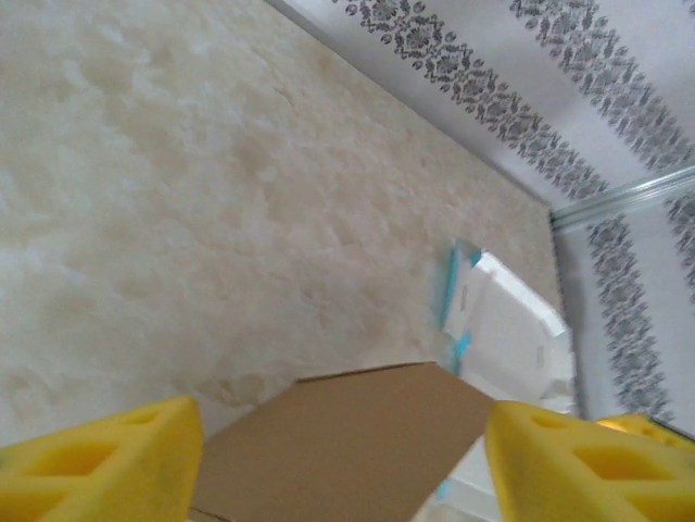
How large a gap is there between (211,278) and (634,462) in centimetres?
32.2

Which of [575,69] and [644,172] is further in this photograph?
[644,172]

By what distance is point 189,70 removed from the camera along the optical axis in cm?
39.4

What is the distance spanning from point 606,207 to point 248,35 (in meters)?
0.719

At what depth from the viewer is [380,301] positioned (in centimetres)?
46.9

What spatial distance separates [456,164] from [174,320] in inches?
19.42

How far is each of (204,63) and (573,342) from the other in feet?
2.514

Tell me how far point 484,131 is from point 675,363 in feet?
1.553

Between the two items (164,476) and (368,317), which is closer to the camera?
(164,476)

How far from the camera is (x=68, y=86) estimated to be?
0.321 metres

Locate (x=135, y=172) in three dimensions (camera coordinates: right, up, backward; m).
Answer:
(-0.162, 0.073, -0.335)

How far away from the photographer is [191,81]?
1.289ft

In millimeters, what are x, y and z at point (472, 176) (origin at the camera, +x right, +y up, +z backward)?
(211, 140, -680)

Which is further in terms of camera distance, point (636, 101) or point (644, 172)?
point (644, 172)

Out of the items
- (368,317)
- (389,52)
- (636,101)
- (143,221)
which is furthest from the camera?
(636,101)

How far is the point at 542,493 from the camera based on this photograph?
70 mm

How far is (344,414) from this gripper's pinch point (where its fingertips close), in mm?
158

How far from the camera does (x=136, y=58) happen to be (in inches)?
14.27

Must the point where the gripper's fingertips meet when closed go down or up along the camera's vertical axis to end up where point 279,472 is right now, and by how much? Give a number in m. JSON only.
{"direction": "down", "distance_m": 0.066}

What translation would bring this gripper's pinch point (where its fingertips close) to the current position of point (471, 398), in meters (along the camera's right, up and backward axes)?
(0.075, -0.043, -0.153)

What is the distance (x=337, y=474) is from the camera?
0.651 ft

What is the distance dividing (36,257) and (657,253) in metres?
0.877

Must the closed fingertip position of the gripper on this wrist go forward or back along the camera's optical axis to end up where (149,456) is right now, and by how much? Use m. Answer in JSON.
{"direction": "back", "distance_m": 0.023}

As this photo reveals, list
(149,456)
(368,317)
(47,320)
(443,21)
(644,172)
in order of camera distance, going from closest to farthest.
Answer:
1. (149,456)
2. (47,320)
3. (368,317)
4. (443,21)
5. (644,172)

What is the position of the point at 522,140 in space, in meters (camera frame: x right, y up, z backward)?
(0.301, 0.204, -0.701)

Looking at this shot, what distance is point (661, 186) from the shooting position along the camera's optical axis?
2.452ft

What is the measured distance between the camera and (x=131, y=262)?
0.314 m
